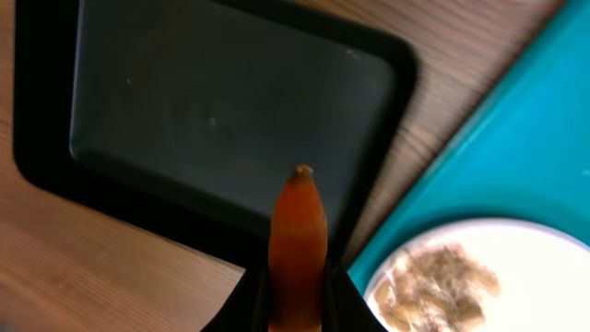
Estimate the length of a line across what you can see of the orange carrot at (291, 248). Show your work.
Physical size ≈ 1.7 cm
Edge pixels: (269, 248), (326, 248)
Apparent size = 326 - 269 = 57 px
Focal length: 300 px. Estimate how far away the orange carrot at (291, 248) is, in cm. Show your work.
Distance = focal length · physical size / apparent size = 300 · 1.7 / 57 = 8.9 cm
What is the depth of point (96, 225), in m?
0.293
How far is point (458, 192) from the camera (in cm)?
22.2
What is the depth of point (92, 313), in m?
0.328
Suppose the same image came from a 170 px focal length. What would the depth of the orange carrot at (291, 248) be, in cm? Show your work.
Distance = focal length · physical size / apparent size = 170 · 1.7 / 57 = 5.1 cm
